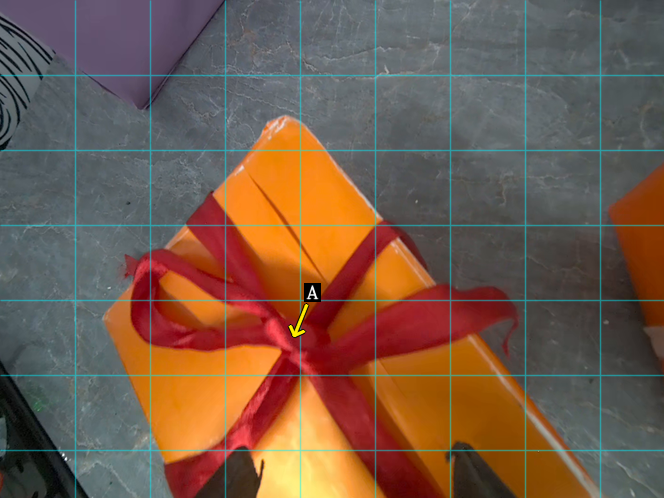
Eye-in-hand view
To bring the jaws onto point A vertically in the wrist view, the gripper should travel 18 mm up.
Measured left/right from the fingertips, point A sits 22 mm to the left.
